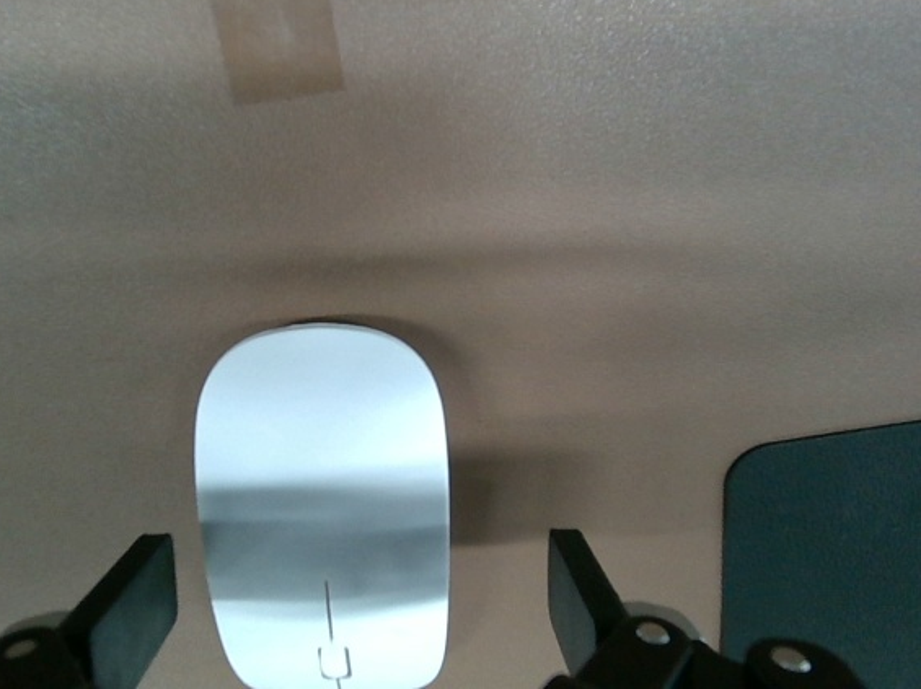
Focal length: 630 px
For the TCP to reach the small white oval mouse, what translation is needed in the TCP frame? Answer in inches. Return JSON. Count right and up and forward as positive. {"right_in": -0.3, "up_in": 0.9, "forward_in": -0.6}
